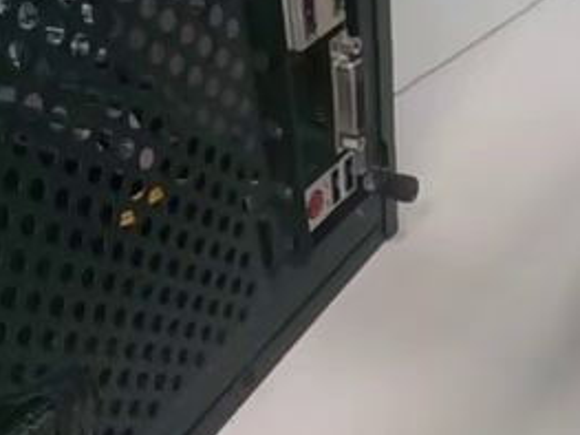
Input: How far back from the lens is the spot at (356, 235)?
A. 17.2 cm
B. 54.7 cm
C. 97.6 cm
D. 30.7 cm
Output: D. 30.7 cm
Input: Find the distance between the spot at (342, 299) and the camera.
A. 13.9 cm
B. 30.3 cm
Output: B. 30.3 cm
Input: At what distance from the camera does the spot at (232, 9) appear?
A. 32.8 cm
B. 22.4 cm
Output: B. 22.4 cm
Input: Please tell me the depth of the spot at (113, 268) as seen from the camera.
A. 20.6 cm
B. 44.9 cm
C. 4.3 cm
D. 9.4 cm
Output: A. 20.6 cm
